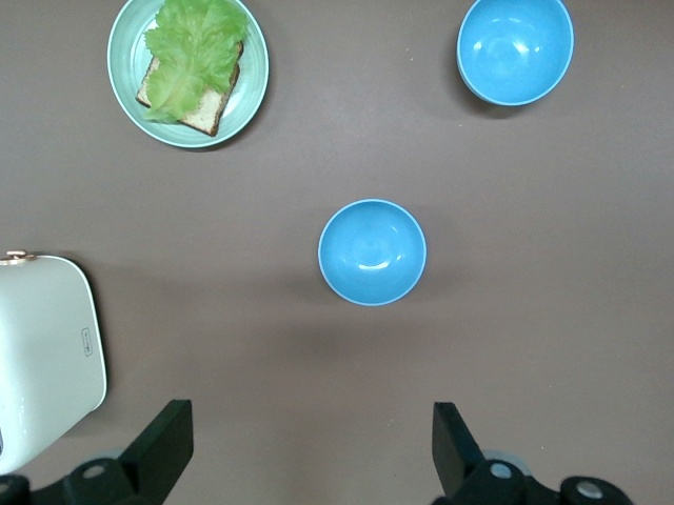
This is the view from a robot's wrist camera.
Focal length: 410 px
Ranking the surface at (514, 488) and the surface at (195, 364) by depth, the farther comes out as the surface at (195, 364).
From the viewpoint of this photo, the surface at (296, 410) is 0.60 meters away.
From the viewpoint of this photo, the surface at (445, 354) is 0.58 meters away.
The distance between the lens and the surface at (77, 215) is 0.56 meters.
